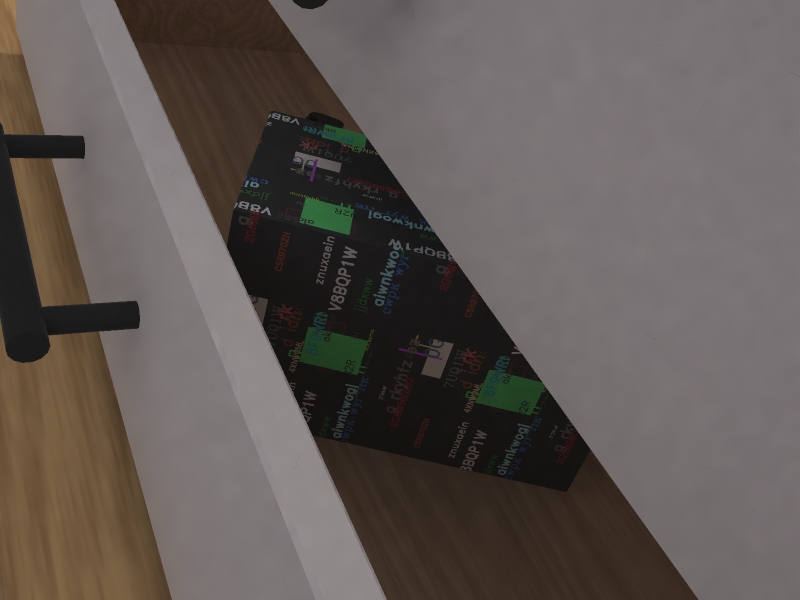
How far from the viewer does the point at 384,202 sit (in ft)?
0.900

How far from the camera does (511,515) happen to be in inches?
11.74

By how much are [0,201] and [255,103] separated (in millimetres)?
216

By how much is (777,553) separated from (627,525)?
17.3 centimetres

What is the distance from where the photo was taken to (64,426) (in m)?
0.295

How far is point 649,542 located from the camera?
30.5 cm

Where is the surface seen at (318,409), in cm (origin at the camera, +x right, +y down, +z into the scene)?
(-2.6, 3.5, 29.5)

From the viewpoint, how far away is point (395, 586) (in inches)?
10.44

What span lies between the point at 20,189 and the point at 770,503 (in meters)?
0.337

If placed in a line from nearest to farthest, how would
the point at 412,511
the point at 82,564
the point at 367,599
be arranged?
the point at 367,599 → the point at 82,564 → the point at 412,511

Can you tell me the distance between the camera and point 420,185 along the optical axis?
0.230m

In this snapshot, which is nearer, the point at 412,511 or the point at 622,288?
the point at 622,288

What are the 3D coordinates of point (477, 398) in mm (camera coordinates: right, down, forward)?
(24, 31, 288)

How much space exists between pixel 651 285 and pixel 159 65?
381 mm

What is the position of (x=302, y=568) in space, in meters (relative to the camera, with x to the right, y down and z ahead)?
(-0.017, 0.046, 0.157)

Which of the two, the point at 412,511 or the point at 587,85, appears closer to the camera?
the point at 587,85

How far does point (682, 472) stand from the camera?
15.7 cm

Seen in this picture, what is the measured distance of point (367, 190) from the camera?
27.7cm

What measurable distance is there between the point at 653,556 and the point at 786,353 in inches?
7.19

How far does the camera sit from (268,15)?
1.689 ft

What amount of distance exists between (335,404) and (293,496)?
0.413ft

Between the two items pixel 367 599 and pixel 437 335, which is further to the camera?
pixel 437 335

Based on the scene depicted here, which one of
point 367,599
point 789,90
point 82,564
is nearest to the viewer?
point 789,90
